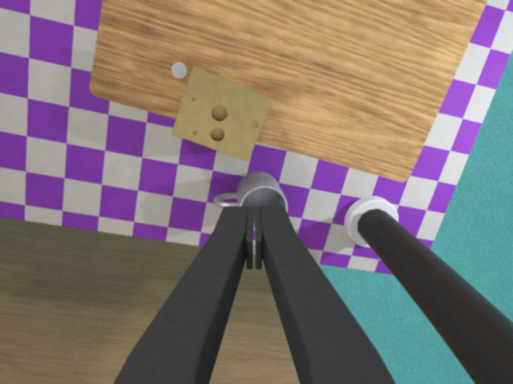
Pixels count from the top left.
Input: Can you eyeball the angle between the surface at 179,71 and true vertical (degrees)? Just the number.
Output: 90
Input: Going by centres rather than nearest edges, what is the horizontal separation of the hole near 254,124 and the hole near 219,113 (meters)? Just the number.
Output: 0.048
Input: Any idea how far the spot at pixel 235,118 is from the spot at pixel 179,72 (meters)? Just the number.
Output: 0.122
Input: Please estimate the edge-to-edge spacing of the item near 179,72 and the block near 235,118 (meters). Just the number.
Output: 0.010
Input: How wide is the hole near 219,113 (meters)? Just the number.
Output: 0.021
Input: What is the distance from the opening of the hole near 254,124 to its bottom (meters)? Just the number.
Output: 0.004
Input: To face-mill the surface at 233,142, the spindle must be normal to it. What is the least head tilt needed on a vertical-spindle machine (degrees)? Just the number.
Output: 0
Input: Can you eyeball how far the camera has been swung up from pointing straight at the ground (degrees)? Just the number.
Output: 20
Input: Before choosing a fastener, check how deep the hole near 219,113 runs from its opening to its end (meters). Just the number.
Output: 0.019
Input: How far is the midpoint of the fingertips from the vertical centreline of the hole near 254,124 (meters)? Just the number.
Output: 0.035
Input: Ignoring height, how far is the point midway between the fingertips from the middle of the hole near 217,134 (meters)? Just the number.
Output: 0.027
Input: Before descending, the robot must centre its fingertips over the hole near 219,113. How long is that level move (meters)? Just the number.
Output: 0.012
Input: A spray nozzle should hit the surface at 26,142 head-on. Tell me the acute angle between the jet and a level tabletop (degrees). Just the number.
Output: 90
